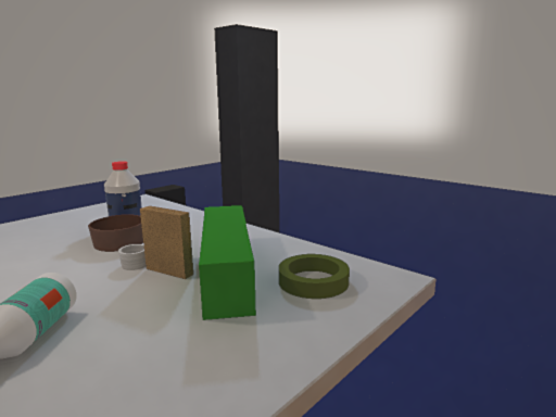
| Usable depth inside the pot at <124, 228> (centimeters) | 3.9 cm |
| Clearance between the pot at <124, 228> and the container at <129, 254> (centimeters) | 5.3 cm |
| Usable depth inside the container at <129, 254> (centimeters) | 2.7 cm |
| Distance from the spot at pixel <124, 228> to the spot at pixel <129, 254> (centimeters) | 10.1 cm |
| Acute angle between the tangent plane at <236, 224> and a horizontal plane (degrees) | 0 degrees |
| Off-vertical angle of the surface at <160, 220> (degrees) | 0 degrees |
